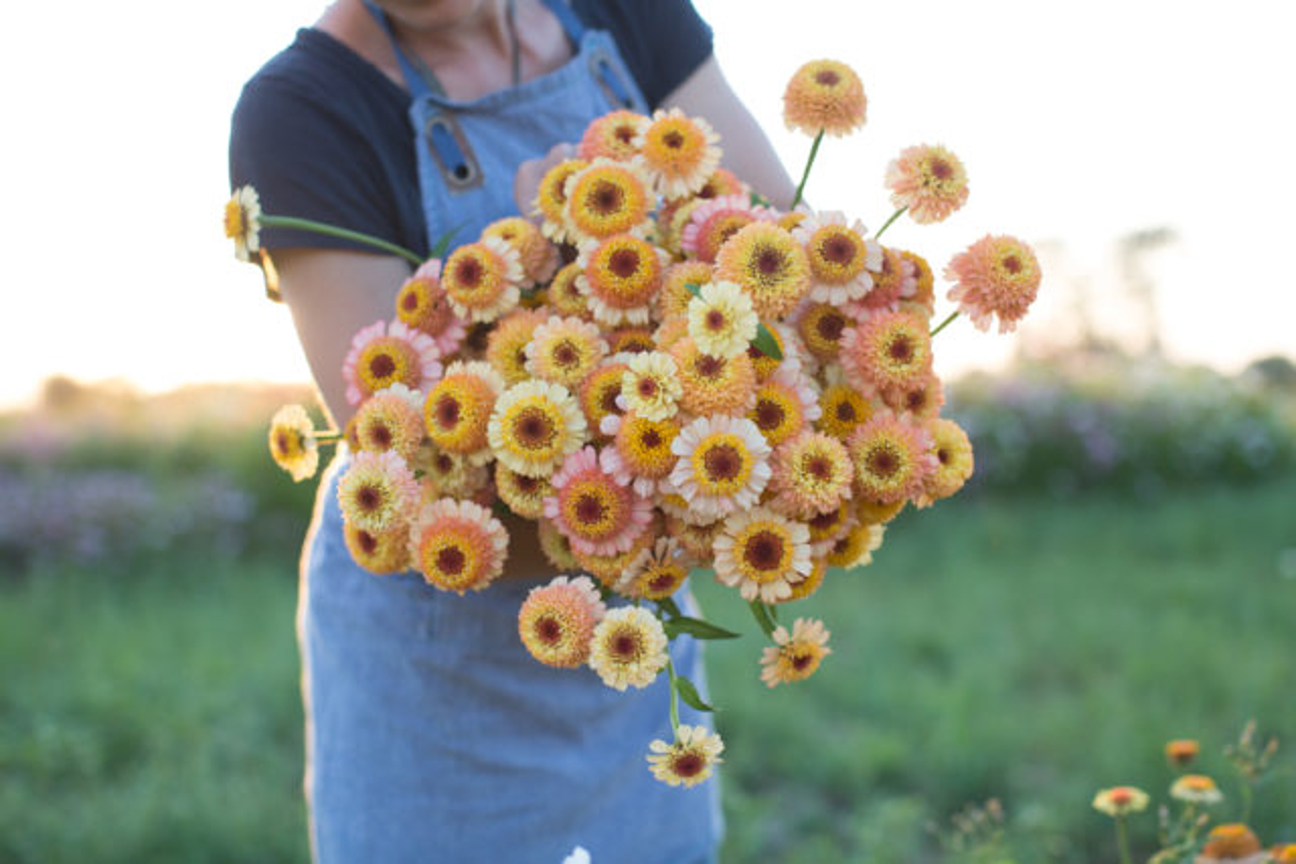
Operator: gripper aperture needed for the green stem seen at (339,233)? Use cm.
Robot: 0.4 cm
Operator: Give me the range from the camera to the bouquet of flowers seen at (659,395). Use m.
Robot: 0.996 m
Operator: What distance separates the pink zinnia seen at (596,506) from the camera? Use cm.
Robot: 101.0 cm
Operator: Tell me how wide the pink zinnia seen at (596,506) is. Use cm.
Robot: 6.6 cm
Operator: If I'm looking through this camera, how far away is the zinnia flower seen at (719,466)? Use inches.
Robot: 38.7 in
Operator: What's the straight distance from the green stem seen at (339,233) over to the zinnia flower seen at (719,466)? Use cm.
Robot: 35.6 cm
